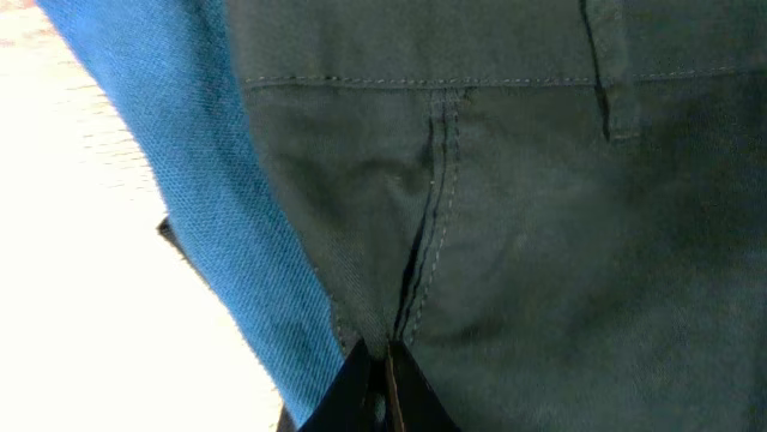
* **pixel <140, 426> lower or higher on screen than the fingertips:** Lower
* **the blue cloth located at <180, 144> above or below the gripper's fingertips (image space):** Above
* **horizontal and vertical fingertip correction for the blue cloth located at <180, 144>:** Left by 50mm, up by 47mm
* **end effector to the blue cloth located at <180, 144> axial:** 24mm
